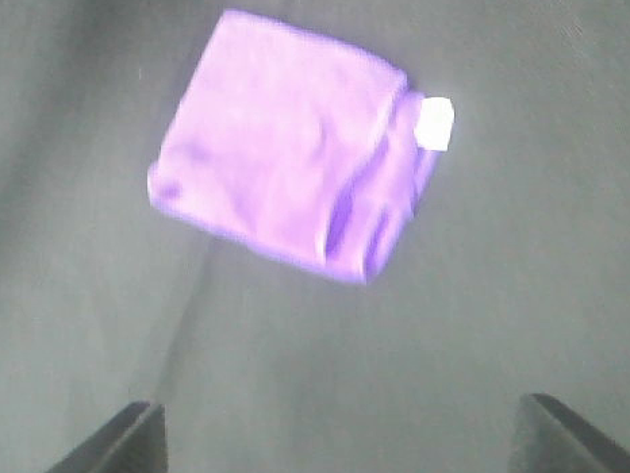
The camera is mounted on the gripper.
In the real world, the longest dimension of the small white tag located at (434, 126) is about 0.034 m.
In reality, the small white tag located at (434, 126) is 0.022 m wide.
